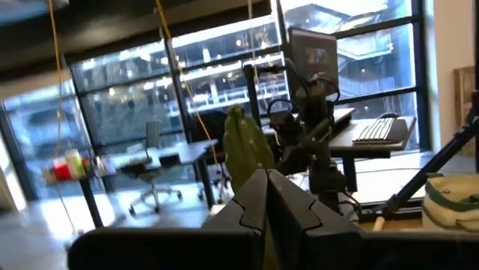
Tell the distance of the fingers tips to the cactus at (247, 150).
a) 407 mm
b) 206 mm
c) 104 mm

b

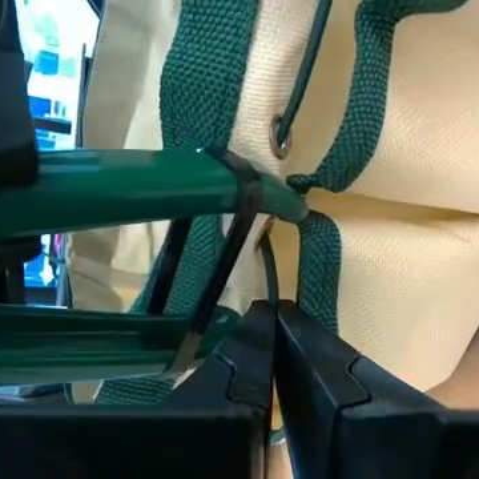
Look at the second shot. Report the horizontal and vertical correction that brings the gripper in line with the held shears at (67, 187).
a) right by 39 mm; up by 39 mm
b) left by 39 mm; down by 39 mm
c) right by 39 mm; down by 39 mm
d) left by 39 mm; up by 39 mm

d

